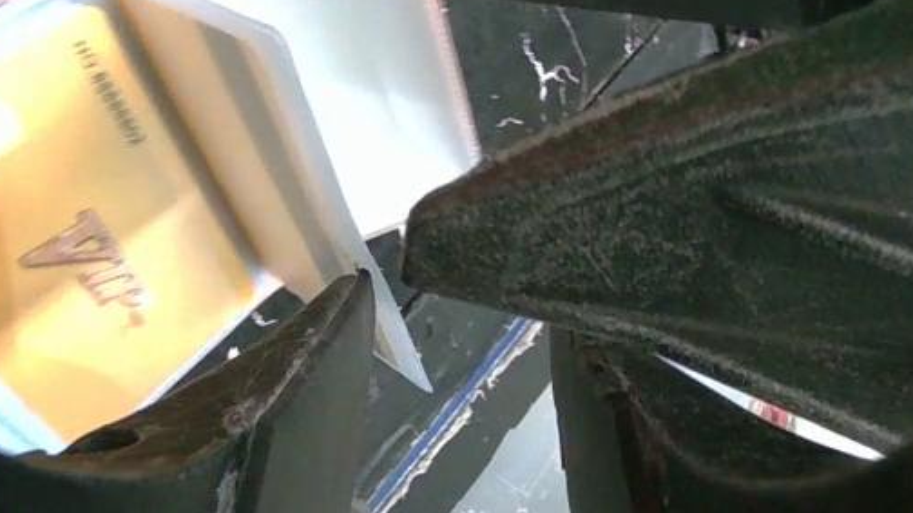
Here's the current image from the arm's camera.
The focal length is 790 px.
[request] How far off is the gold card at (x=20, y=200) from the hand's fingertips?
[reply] 8.2 centimeters
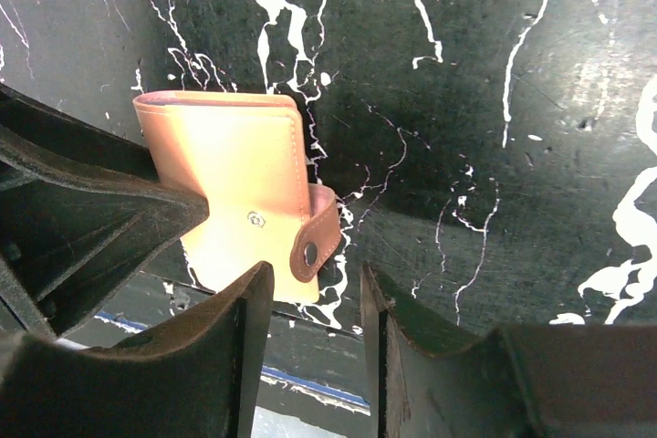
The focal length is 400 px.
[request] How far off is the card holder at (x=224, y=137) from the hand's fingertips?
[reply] 6.4 centimeters
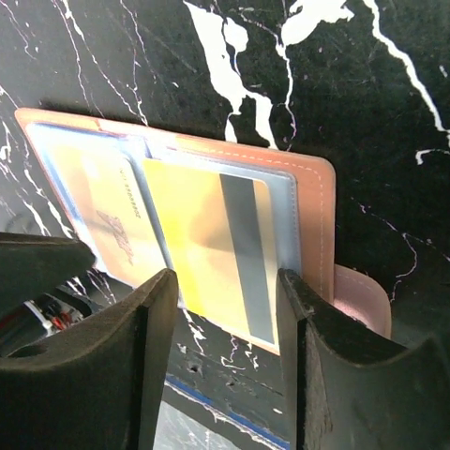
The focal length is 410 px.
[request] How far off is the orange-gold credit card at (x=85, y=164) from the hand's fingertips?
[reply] 7.8 centimeters
